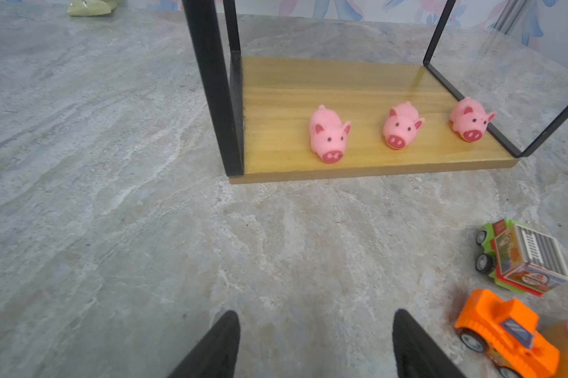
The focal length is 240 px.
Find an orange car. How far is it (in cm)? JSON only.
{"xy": [497, 325], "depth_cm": 12.7}
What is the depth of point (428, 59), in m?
0.36
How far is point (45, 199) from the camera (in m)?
0.16
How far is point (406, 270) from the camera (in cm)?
16.4
